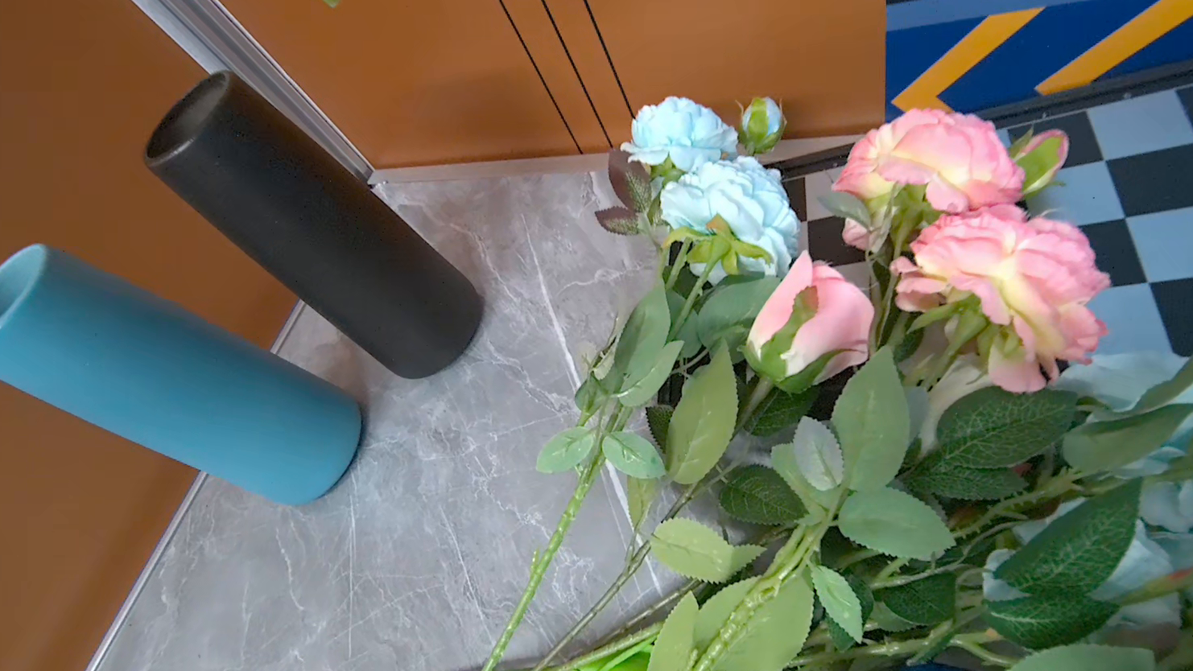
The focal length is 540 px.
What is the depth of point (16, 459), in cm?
47.4
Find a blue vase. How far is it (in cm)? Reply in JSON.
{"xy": [58, 327], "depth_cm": 29.0}
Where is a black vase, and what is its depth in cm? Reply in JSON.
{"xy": [229, 153], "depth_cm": 29.6}
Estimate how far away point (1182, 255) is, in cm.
24.0
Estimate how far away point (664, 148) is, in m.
0.304
